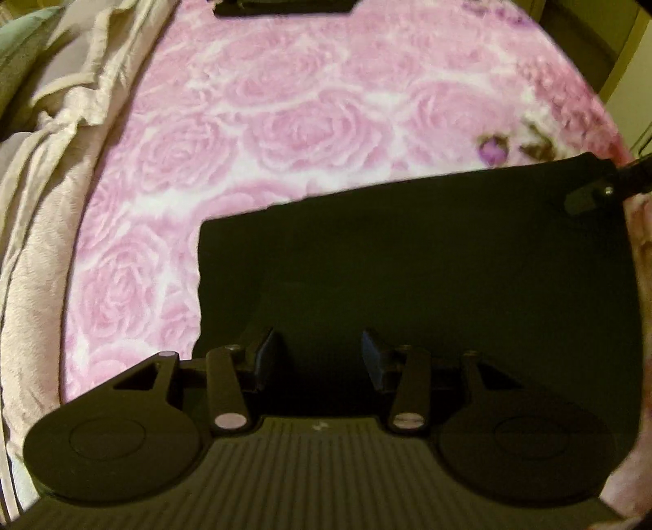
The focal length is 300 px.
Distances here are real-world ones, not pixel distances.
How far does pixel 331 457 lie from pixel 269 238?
175mm

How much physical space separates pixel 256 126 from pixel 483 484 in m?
0.30

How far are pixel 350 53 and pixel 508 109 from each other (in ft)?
0.60

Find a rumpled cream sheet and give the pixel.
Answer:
[61, 135]

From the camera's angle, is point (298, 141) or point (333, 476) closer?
point (333, 476)

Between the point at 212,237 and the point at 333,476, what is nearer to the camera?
the point at 333,476

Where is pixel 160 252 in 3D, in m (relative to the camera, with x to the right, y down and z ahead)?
(-0.146, -0.013, 0.238)

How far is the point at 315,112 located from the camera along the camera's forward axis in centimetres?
26.0

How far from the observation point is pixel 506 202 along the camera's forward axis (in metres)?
0.20

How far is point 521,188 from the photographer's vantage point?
0.20m

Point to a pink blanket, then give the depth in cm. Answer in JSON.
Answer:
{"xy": [294, 122], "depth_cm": 25.9}

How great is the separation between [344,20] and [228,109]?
21.0cm

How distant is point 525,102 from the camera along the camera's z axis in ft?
0.77

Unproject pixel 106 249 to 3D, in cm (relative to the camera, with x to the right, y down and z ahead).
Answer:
(-22.4, -1.8, 24.9)

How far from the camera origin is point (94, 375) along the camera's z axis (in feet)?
0.74

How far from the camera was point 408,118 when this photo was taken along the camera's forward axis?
9.59 inches

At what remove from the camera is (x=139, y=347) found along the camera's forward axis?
0.22 metres

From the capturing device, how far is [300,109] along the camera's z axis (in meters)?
0.26

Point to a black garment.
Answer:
(407, 261)

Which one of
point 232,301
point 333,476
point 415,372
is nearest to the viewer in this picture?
point 333,476
